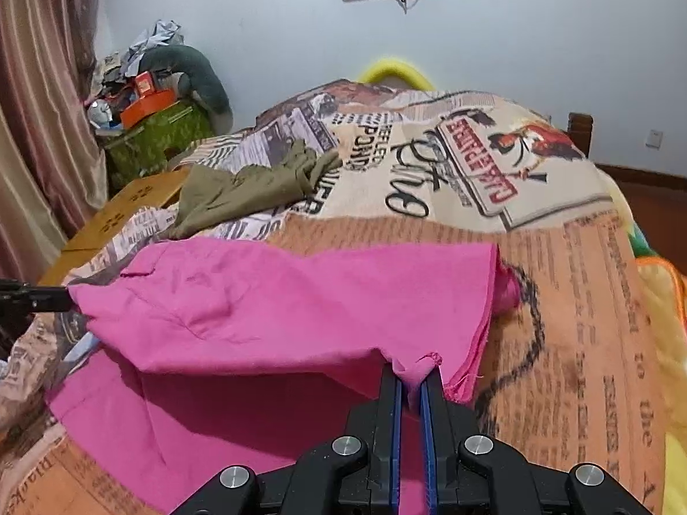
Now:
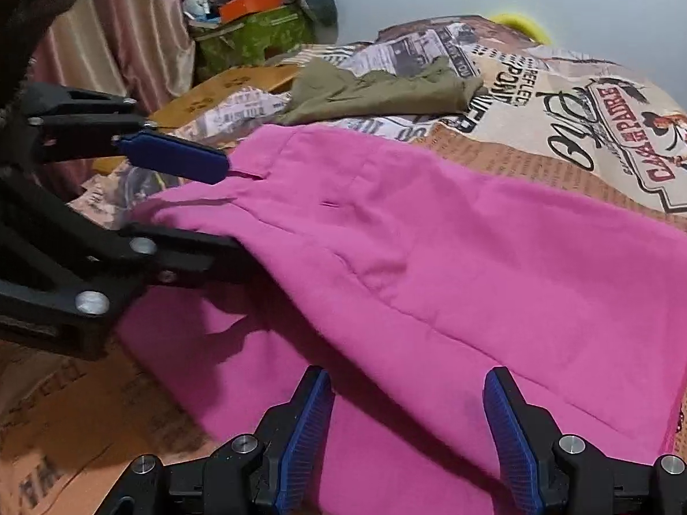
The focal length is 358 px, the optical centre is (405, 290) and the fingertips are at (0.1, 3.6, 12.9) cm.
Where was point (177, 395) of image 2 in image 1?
[105, 465]
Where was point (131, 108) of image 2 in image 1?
[20, 286]
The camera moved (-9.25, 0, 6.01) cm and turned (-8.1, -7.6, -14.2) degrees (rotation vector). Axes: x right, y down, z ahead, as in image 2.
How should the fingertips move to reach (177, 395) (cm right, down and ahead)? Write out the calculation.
Match in image 1: (105, 465)
Lens distortion: too large to triangulate
Depth: about 11.1 cm
Right of the camera: about -8.6 cm
Down from the camera: about 4.0 cm
From the fingertips = (right, down, depth) - fingertips = (-8.6, 4.0, 11.1) - (0.1, 3.6, 12.9) = (-8.7, 0.4, -1.8) cm
Would closing now pinch that exact spot? no
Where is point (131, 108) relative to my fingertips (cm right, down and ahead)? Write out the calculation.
Match in image 1: (20, 286)
Lens distortion: too large to triangulate
Depth: about 12.0 cm
Right of the camera: about -13.5 cm
Down from the camera: about -9.0 cm
From the fingertips = (right, down, depth) - fingertips = (-13.5, -9.0, 12.0) - (0.1, 3.6, 12.9) = (-13.6, -12.6, -0.9) cm
Would closing now pinch that exact spot? no
